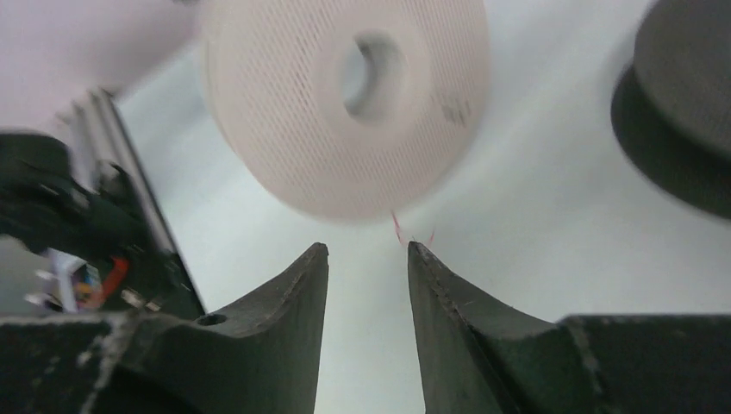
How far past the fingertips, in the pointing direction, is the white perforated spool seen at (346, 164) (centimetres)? 9.3
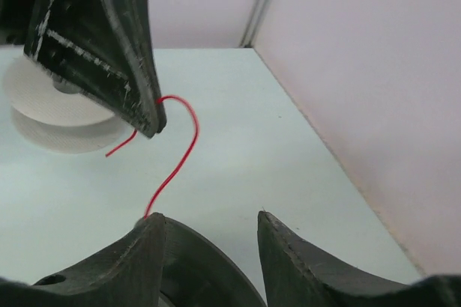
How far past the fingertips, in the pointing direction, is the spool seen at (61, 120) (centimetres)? 29.9
